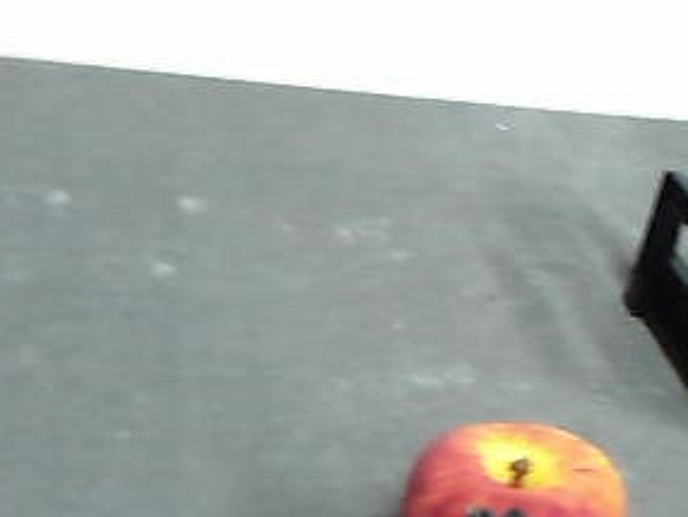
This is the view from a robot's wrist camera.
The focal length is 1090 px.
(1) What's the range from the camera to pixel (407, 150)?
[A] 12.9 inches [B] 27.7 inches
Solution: [B]
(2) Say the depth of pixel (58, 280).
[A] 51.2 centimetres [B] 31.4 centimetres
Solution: [A]
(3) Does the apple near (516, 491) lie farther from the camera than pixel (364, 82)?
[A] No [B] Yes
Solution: [A]
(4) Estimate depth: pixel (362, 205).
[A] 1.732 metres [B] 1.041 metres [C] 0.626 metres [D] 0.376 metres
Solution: [C]
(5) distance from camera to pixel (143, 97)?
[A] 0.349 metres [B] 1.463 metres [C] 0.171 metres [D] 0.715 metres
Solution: [D]
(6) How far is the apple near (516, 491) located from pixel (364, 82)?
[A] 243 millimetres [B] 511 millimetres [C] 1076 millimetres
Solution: [B]
